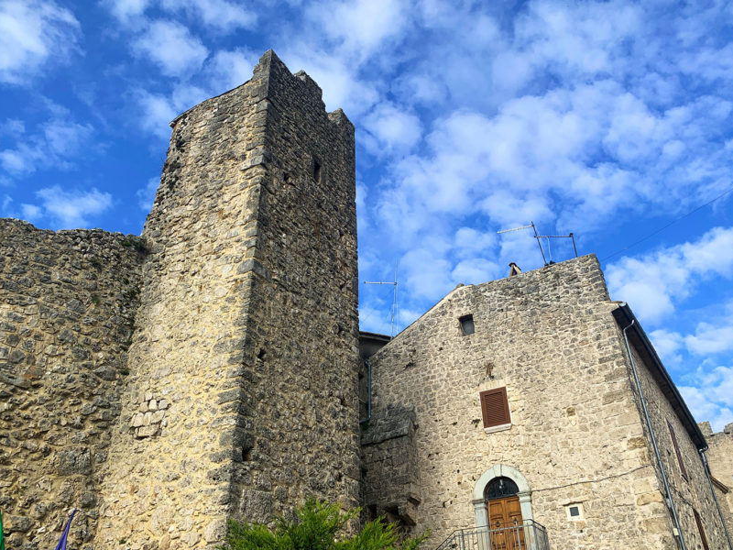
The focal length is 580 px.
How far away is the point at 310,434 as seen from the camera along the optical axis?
361 inches

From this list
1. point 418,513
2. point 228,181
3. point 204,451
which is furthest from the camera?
point 418,513

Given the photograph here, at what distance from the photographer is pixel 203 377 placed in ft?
27.3

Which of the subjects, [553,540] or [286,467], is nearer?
[286,467]

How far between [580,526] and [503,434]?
2.26 meters

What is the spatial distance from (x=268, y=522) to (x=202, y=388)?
2.01m

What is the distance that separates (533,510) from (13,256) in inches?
399

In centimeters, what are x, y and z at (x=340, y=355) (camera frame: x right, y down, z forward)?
(-47, 146, 1068)

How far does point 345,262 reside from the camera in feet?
38.7

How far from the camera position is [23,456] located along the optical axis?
310 inches

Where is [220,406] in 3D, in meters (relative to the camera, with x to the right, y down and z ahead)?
(-1.96, 1.77, 7.91)

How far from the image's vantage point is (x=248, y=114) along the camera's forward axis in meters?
10.8

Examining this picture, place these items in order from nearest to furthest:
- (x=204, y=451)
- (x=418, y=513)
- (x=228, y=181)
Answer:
1. (x=204, y=451)
2. (x=228, y=181)
3. (x=418, y=513)

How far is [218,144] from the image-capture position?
35.4 feet

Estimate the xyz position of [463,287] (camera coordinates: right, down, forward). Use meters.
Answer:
(2.40, 0.31, 14.41)

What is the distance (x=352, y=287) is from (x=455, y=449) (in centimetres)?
426

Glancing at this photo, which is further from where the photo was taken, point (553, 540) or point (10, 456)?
point (553, 540)

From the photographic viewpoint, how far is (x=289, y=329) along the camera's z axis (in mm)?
9448

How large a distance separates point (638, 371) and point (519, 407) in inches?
108

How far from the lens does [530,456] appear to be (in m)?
11.7

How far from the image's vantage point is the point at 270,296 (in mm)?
9197

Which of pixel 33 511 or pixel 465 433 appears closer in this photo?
pixel 33 511

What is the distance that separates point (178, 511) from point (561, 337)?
8336 millimetres
